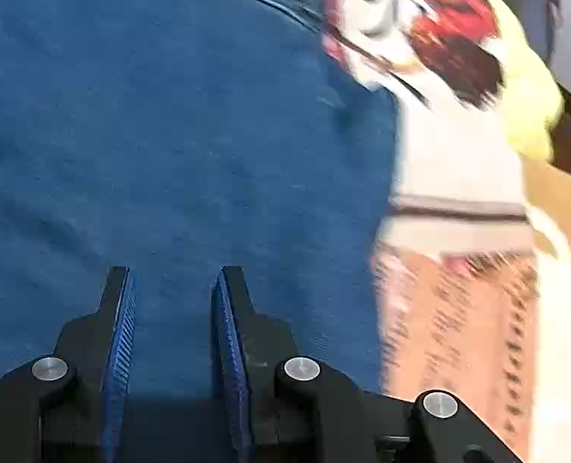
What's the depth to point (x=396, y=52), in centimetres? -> Around 27.6 cm.
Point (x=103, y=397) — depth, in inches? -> Around 2.9 in.
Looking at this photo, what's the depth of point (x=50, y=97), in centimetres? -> Around 13.6 cm.
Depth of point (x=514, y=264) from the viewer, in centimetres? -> Around 23.4 cm.
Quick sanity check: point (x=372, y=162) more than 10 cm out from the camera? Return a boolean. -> True
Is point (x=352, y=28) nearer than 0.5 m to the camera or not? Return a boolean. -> True
